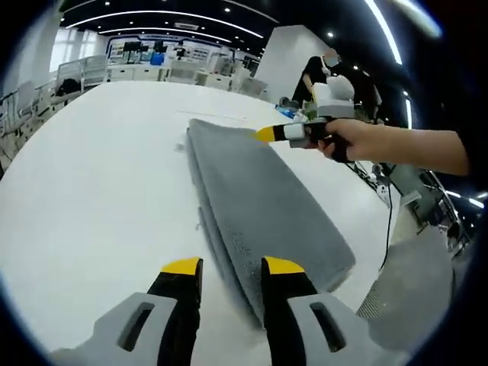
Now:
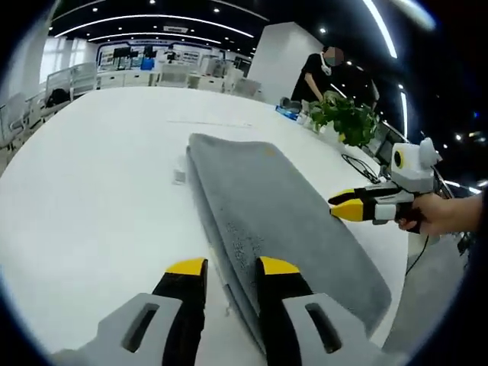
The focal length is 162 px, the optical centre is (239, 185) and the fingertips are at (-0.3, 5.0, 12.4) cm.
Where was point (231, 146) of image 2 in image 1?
[223, 130]
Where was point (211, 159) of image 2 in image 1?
[207, 141]
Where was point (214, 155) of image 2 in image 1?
[209, 134]
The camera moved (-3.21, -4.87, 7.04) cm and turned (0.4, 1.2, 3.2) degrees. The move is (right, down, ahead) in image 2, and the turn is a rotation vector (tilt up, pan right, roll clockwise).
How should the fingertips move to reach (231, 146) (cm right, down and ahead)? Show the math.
In image 1: (223, 130)
Lens distortion: too large to triangulate
Depth: about 26.1 cm
Right of the camera = (x - centre x) * depth / focal length = (231 - 239) * 26.1 / 162 = -1.3 cm
Down from the camera = (y - centre y) * depth / focal length = (146 - 185) * 26.1 / 162 = -6.3 cm
From the fingertips = (right, down, depth) - fingertips = (-1.3, -6.3, 26.1) - (-0.3, 5.0, 12.4) = (-1.0, -11.3, 13.7) cm
Between the fingers? no
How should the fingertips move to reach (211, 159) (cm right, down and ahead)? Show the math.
In image 1: (207, 141)
Lens distortion: too large to triangulate
Depth: about 21.9 cm
Right of the camera = (x - centre x) * depth / focal length = (211 - 239) * 21.9 / 162 = -3.8 cm
Down from the camera = (y - centre y) * depth / focal length = (159 - 185) * 21.9 / 162 = -3.5 cm
From the fingertips = (right, down, depth) - fingertips = (-3.8, -3.5, 21.9) - (-0.3, 5.0, 12.4) = (-3.5, -8.5, 9.5) cm
Between the fingers? no
